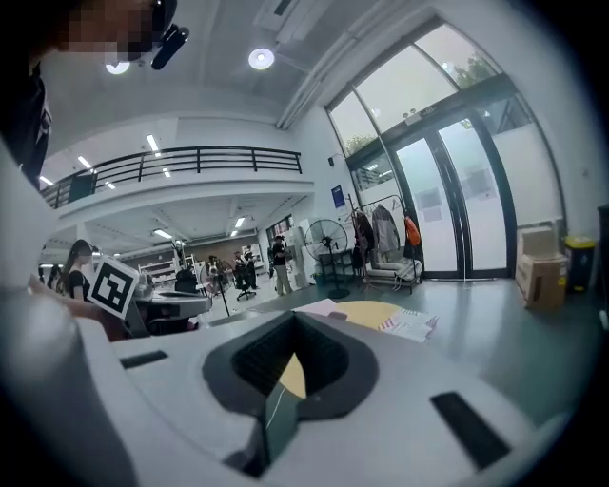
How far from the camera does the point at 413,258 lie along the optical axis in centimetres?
185.4

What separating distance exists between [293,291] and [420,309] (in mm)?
2711

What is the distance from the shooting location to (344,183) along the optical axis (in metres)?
2.792

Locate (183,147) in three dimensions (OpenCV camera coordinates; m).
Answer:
(-2.355, -1.966, 2.178)

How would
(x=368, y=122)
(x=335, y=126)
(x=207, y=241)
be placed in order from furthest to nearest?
(x=207, y=241), (x=335, y=126), (x=368, y=122)

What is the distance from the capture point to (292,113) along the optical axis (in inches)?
121.96

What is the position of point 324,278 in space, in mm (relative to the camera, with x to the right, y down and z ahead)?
(621, 825, 3254)

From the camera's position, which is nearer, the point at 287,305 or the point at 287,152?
the point at 287,305

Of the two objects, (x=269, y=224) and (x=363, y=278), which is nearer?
(x=363, y=278)

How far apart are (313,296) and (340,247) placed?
1.229m

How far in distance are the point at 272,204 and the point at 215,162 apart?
229.3 cm

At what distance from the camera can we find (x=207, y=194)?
7.582 ft

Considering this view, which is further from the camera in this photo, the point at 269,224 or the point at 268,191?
the point at 269,224

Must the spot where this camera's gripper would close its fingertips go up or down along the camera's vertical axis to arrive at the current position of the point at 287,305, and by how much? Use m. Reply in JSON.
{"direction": "down", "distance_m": 1.142}

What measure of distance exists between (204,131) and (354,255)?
4.338 m

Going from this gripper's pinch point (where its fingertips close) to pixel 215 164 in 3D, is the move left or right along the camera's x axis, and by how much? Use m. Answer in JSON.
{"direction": "left", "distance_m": 1.721}

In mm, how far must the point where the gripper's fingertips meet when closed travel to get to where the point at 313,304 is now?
713

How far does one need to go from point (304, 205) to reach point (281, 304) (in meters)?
2.708

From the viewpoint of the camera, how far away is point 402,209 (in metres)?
2.055

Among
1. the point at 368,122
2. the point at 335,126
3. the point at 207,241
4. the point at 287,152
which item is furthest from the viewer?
the point at 207,241

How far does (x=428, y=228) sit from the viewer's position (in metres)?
1.851

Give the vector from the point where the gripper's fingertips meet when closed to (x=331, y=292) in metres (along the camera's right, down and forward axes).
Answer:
(0.661, 0.895, 2.511)

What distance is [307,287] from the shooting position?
3.421m

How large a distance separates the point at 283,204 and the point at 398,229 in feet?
11.918

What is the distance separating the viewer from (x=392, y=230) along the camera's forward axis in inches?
86.38

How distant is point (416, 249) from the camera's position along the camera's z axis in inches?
81.33

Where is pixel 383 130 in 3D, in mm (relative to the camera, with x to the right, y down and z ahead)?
(1592, -2082, 2035)
